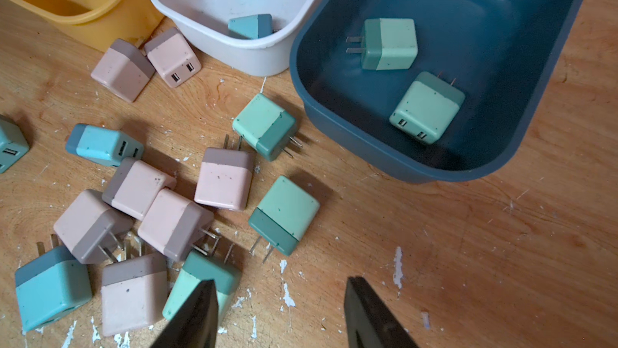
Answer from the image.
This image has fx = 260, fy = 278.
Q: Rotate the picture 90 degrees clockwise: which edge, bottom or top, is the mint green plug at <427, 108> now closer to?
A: bottom
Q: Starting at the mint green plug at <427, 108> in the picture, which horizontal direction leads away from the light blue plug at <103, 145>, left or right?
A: right
